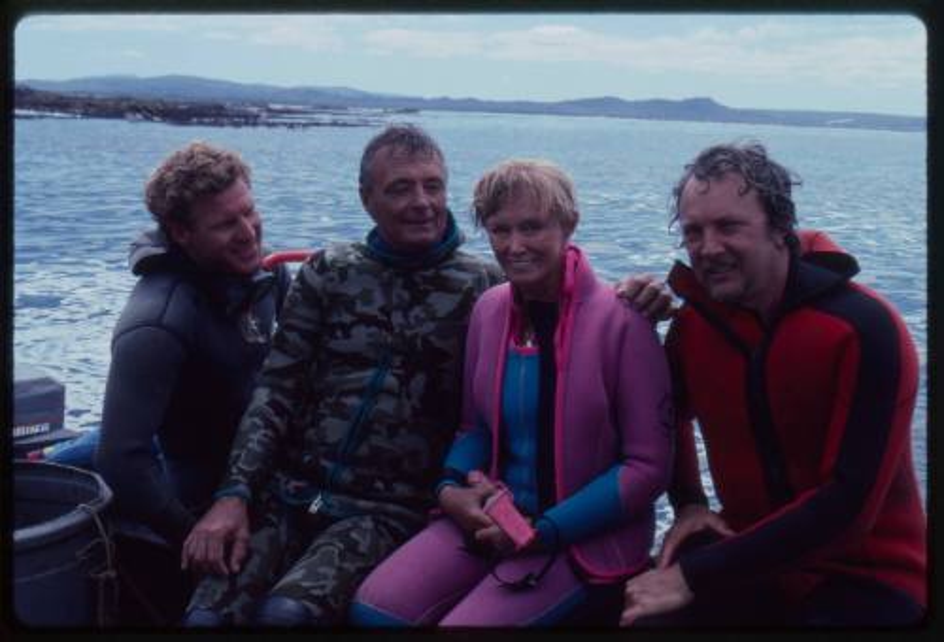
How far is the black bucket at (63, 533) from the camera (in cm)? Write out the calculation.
Edge pixels: (64, 465), (63, 626)
Physical size ≈ 38.7 cm
Size in the image = √((64 - 63)² + (626 - 465)²) = 161 px
Focal length ≈ 980 px
Distance = focal length × physical size / size in the image = 980 × 38.7 / 161 = 235.6 cm
